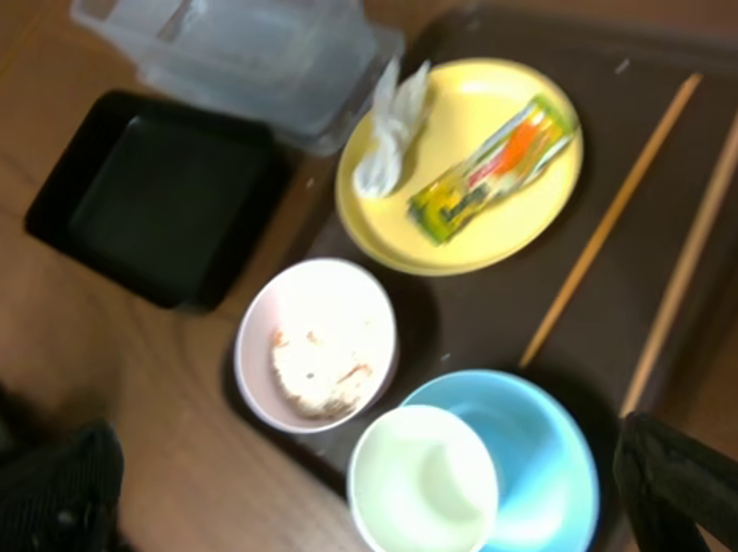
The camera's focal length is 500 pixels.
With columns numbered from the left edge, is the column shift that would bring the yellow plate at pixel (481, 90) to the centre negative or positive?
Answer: negative
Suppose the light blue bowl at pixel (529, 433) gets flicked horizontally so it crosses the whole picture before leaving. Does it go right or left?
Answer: left
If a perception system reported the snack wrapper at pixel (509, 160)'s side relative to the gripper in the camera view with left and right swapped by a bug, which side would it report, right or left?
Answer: left
